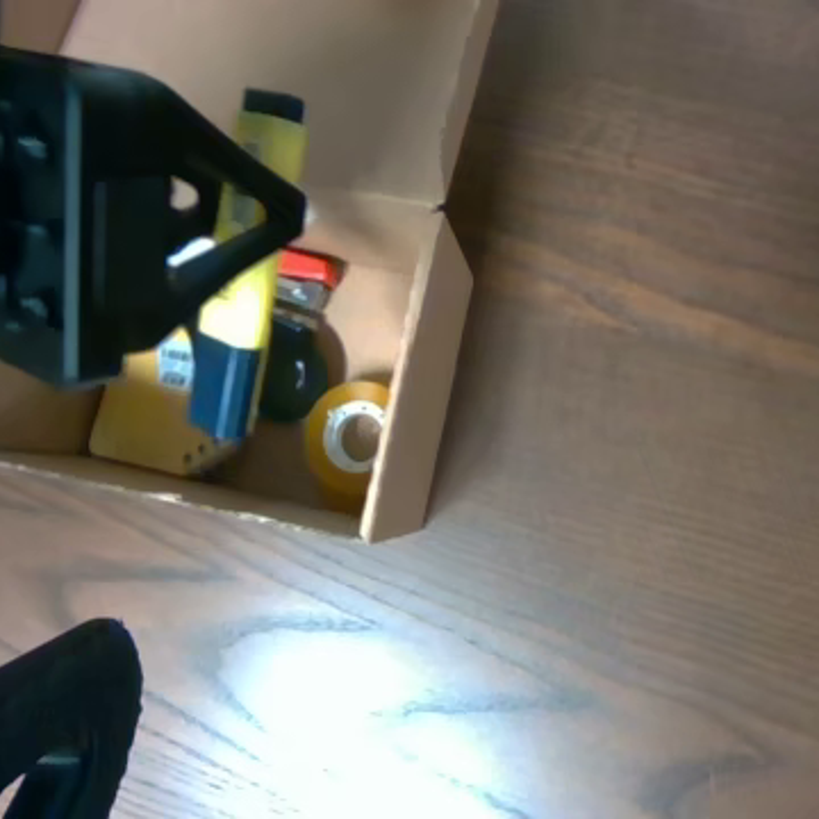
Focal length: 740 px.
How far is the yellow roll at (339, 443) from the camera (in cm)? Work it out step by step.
Physical size: about 5.7 cm
Edge pixels: (327, 494), (354, 383)
Size in pixels = sqrt((354 - 327)^2 + (494 - 383)^2) = 114 px
Depth = focal length * physical size / size in pixels = 740 * 5.7 / 114 = 37.0 cm
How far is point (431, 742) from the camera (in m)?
0.363
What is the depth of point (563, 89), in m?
0.394
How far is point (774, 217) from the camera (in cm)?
37.3
